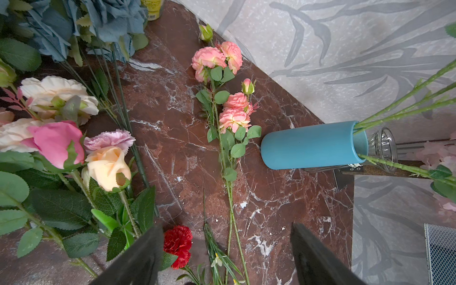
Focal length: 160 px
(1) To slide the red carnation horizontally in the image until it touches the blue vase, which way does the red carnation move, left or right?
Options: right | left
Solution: right
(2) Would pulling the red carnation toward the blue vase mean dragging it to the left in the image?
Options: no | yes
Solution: no
